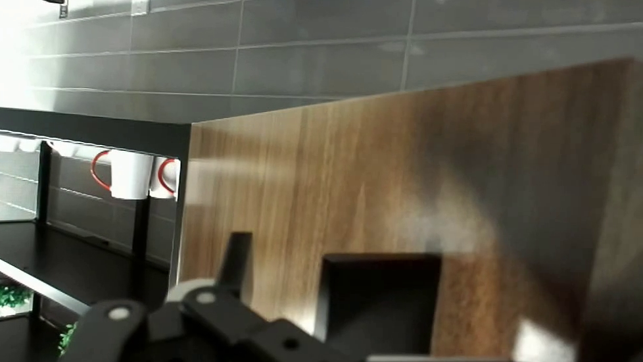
So how far away from us is the black open shelf near column 56, row 241 in this picture? Answer in a sentence.
In camera coordinates, the black open shelf near column 56, row 241 has a depth of 127.4 cm.

So how far away from us is point column 154, row 320 in this picture? Answer in a sentence.
In camera coordinates, point column 154, row 320 has a depth of 11.0 cm.

So how far away from us is point column 48, row 247 in this picture? Answer in a sentence.
In camera coordinates, point column 48, row 247 has a depth of 120.1 cm.

So how far away from us is point column 242, row 97 in this picture? Answer in a sentence.
In camera coordinates, point column 242, row 97 has a depth of 103.9 cm.

So how far away from us is point column 36, row 90 in this picture? Answer in a sentence.
In camera coordinates, point column 36, row 90 has a depth of 155.6 cm.

So how far away from us is point column 79, row 274 in this picture? Answer in a sentence.
In camera coordinates, point column 79, row 274 has a depth of 101.6 cm.

Point column 317, row 75 vs point column 87, row 164: is the first one nearer the camera? Answer yes or no.
yes

